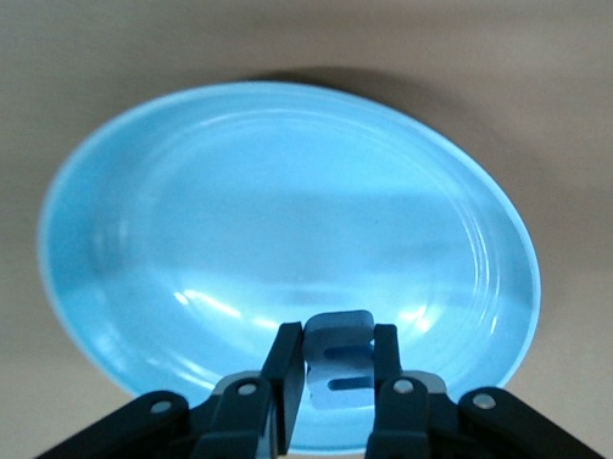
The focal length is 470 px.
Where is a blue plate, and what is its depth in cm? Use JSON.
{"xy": [227, 212], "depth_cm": 19.2}
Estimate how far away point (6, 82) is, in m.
0.17
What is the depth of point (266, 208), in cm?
19.0
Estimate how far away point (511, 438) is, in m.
0.10
